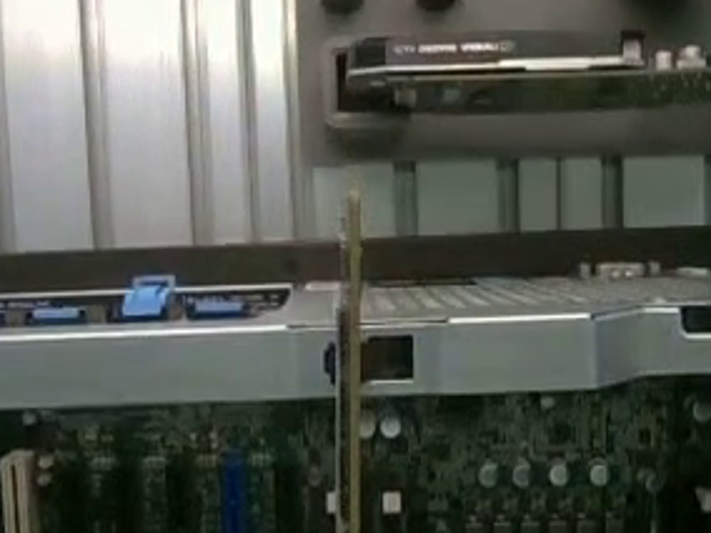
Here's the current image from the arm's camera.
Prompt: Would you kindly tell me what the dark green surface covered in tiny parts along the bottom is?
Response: It appears to be a circuit board with electronic components on it.

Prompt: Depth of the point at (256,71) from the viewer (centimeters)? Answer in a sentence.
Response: The distance between the lens and the point at (256,71) is 38.5 cm.

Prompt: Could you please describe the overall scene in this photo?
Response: The photo shows a close view of computer-style hardware, with green circuit boards full of small components along the bottom and another board at the upper right. A long grey bar runs across the middle, and a thin board seen edge-on stands upright near the centre. Ridged, shiny panels fill the upper left.

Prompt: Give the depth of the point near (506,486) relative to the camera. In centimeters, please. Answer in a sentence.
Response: The camera is separated from the point near (506,486) by 37.3 cm.

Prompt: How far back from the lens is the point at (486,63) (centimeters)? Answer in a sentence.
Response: The camera sees the point at (486,63) at a depth of 30.6 cm.

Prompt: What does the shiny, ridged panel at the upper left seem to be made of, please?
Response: It seems to be made of silvery metal.

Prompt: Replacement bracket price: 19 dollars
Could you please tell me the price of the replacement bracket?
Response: 19 dollars

